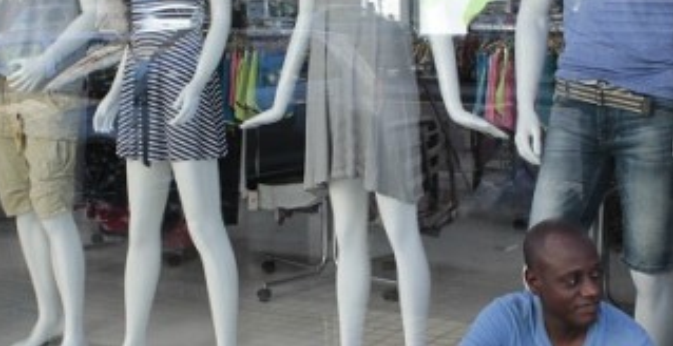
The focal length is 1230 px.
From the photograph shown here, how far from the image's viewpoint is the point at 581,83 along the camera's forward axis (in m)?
3.79

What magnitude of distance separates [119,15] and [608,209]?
6.86ft

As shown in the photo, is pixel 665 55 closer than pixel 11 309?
Yes

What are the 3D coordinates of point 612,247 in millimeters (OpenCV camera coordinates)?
(866, 235, 3842)

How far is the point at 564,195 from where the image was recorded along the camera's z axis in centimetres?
388

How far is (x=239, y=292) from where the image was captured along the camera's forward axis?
16.2 ft

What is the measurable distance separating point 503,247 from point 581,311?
2.11 meters

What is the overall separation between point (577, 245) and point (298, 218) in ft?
9.77

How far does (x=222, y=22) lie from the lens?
14.8 ft

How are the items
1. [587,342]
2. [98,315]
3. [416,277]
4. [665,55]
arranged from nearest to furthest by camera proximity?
[587,342] < [665,55] < [416,277] < [98,315]

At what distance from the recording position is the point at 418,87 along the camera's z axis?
4263 millimetres

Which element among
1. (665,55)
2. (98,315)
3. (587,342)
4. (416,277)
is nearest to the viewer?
(587,342)

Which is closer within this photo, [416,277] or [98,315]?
[416,277]

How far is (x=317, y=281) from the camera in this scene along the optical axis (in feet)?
17.4

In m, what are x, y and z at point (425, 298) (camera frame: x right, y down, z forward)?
(0.31, 0.45, 4.37)

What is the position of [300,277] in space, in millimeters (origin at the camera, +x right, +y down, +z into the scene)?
(-161, 472, 5574)

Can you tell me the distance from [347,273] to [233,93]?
34.7 inches

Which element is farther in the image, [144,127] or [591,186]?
[144,127]

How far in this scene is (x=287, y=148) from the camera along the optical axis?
15.9ft

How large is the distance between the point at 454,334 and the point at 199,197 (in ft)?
3.57

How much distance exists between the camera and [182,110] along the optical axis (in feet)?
15.1

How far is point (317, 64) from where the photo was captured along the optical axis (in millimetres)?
4364

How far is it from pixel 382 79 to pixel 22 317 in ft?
6.80
